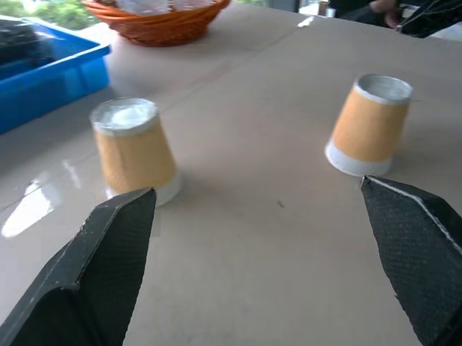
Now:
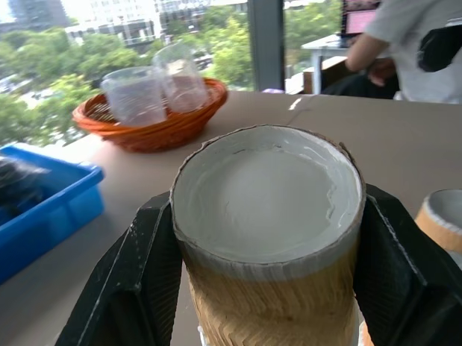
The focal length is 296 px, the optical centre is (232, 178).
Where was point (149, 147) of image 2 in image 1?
[153, 39]
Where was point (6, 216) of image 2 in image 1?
[28, 69]
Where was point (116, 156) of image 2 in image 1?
[122, 45]
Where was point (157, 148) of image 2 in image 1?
[159, 41]
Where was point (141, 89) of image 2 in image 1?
out of view
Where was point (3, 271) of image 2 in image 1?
[27, 111]
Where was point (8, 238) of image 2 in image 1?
[33, 82]
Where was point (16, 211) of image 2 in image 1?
[36, 68]
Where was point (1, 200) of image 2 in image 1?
[24, 55]
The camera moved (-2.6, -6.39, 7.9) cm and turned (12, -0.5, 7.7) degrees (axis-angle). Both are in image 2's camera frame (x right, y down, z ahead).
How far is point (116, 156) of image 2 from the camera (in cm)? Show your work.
Match in image 1: (122, 45)
Lens distortion: small
Without the rotation = (122, 45) rotated by (-12, 0.5, -7.7) degrees = (120, 128)
Disparity in y = 128 − 156 = -28 px
Pixels from centre = 128 − 178 = -50 px
Depth = (focal length × move down − pixels from centre × move ahead) / disparity = (296 × (-6.39) − (-50) × 7.9) / (-28) = (-1891.44 − (-395)) / (-28) = -1496.44 / (-28) = 53.4 cm
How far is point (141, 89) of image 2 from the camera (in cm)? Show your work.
Match in image 1: out of view, so can't triangulate
Depth by eye ≈ 45.9 cm
